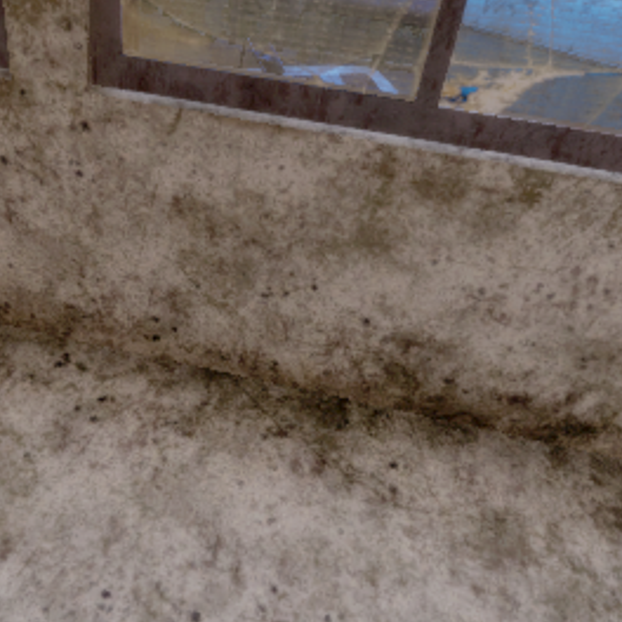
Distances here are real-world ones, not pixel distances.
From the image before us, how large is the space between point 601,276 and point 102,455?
1.33 metres

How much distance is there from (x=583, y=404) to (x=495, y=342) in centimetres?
31

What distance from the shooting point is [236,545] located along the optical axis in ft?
5.91

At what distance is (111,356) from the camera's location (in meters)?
2.26

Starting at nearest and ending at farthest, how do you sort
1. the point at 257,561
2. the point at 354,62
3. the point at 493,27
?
the point at 257,561, the point at 493,27, the point at 354,62

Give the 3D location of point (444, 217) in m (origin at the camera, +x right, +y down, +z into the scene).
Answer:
(0.30, -0.21, 1.91)

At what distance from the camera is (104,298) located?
2.18m

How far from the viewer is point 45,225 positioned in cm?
206

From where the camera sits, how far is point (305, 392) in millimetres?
2280

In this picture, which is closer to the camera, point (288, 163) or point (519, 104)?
point (288, 163)

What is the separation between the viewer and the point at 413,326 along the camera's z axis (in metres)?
2.10

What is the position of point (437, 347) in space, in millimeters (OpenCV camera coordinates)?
(329, 109, 2133)

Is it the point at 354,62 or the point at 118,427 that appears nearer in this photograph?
the point at 118,427

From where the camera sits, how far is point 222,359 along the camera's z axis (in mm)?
2263

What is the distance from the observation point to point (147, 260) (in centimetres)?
209

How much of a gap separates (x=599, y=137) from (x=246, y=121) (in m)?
0.78

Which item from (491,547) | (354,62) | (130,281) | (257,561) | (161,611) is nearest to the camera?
(161,611)

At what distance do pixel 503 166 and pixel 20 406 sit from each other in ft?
4.58

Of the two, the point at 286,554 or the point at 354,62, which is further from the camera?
the point at 354,62

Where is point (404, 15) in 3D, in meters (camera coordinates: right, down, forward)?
(1.93, -6.58, 18.18)

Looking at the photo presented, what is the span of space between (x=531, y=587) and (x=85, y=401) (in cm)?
126

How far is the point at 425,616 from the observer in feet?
5.73

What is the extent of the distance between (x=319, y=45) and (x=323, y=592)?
18.3 metres
